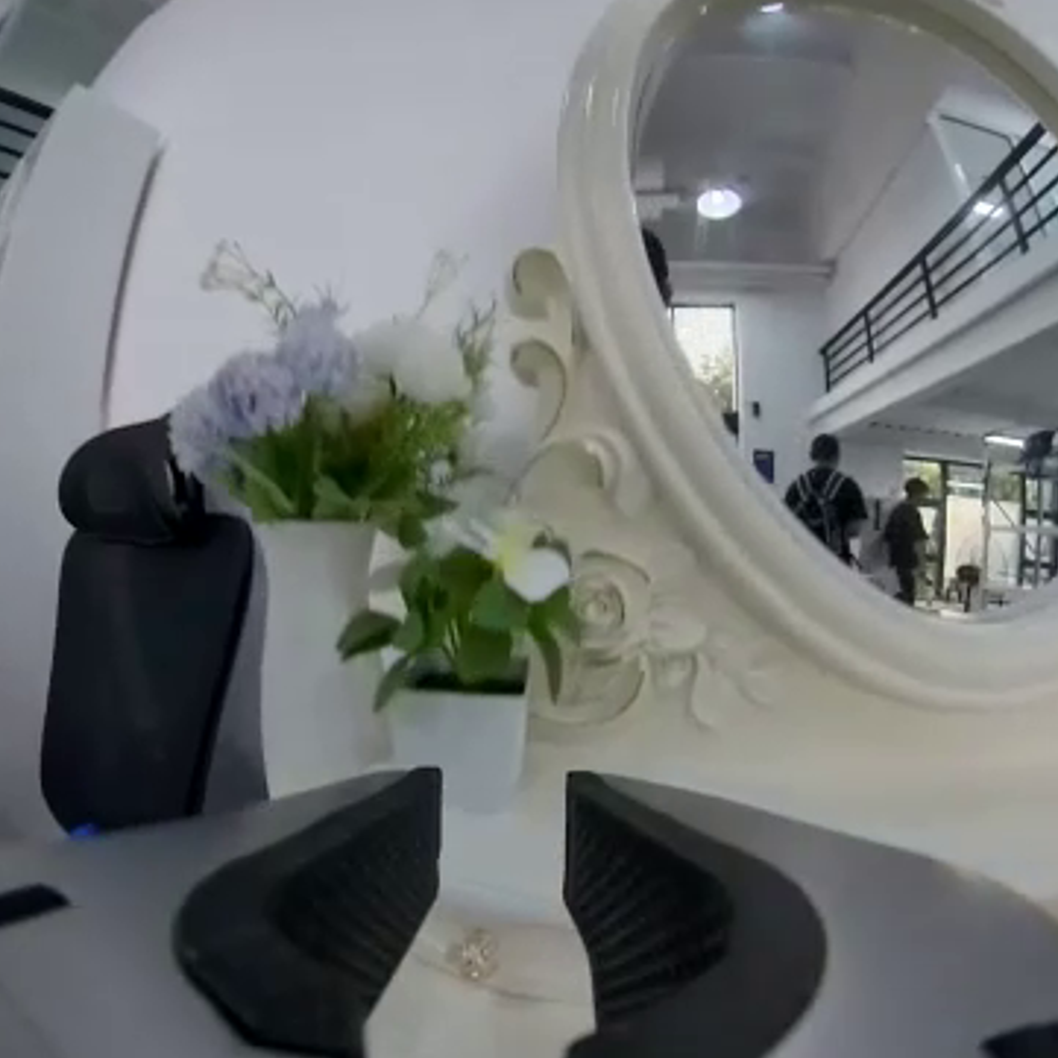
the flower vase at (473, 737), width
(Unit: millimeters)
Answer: 61 mm.
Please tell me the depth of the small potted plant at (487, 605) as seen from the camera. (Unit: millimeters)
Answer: 173 mm.
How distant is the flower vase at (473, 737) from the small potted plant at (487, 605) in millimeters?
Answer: 67 mm.
